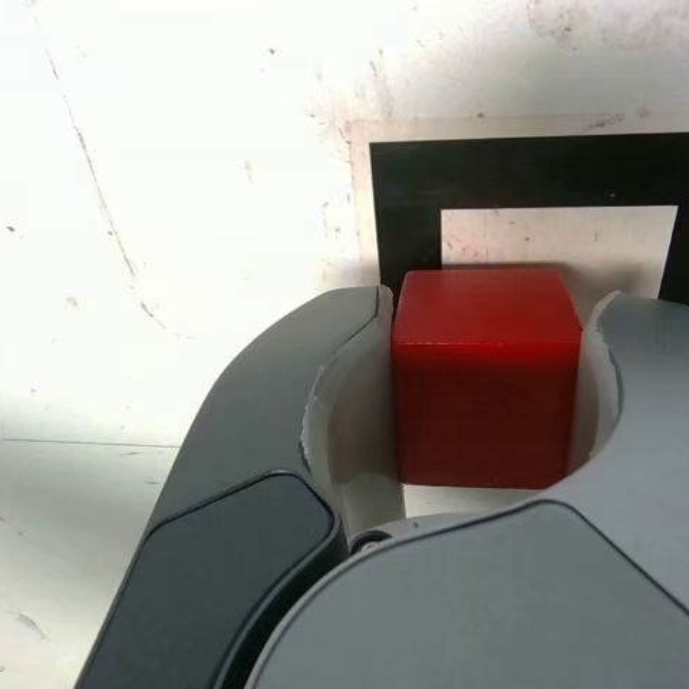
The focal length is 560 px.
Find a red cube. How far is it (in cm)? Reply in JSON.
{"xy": [487, 340], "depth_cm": 11.2}
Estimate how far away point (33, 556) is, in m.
0.269
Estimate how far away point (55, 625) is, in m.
0.305
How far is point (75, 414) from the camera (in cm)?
21.1
